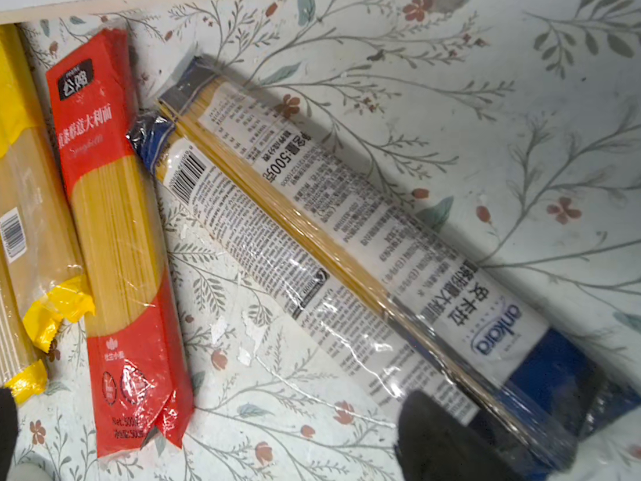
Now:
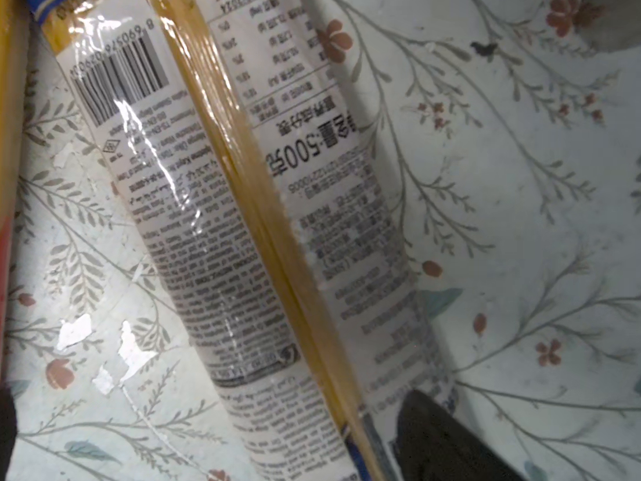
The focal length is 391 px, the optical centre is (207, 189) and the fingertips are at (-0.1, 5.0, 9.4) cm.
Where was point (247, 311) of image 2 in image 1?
[286, 260]
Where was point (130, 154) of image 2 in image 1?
[203, 208]
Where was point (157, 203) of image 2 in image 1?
[222, 225]
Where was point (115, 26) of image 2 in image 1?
[178, 156]
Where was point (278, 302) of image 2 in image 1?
[301, 246]
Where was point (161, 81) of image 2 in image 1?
[203, 167]
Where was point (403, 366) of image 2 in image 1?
[405, 256]
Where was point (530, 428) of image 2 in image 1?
[595, 280]
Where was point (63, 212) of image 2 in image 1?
[192, 261]
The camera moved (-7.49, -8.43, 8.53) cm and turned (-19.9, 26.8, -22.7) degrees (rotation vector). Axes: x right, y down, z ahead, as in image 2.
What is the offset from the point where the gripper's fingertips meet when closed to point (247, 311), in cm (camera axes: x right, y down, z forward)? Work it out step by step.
Match in image 1: (286, 260)
Lens distortion: small
Corrected for the turn = (286, 260) rotated by (19.9, -26.8, 22.7) degrees = (96, 112)
Disparity in y = 112 − 311 = -199 px
Pixels from centre = 112 − 189 = -77 px
Depth = (focal length × move down − pixels from centre × move ahead) ÷ disparity = (391 × (-8.43) − (-77) × 8.53) ÷ (-199) = (-3296.13 − (-656.81)) ÷ (-199) = -2639.32 ÷ (-199) = 13.3 cm
Right of the camera ≈ 1.4 cm
Down from the camera ≈ 3.9 cm
From the fingertips = (right, down, depth) − fingertips = (1.4, 3.9, 13.3) − (-0.1, 5.0, 9.4) = (1.5, -1.1, 3.9) cm
Between the fingers? no
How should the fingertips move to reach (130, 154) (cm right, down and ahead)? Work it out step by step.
Match in image 1: (203, 208)
Lens distortion: small
Corrected for the turn = (203, 208) rotated by (19.9, -26.8, 22.7) degrees = (24, 18)
Disparity in y = 18 − 154 = -136 px
Pixels from centre = 18 − 189 = -171 px
Depth = (focal length × move down − pixels from centre × move ahead) ÷ disparity = (391 × (-8.43) − (-171) × 8.53) ÷ (-136) = (-3296.13 − (-1458.63)) ÷ (-136) = -1837.5 ÷ (-136) = 13.5 cm
Right of the camera = (x − centre x) × depth ÷ focal length = (130 − 207) × 13.5 ÷ 391 = -2.7 cm
Down from the camera = (y − centre y) × depth ÷ focal length = (154 − 189) × 13.5 ÷ 391 = -1.2 cm
From the fingertips = (right, down, depth) − fingertips = (-2.7, -1.2, 13.5) − (-0.1, 5.0, 9.4) = (-2.6, -6.2, 4.1) cm
Between the fingers? no
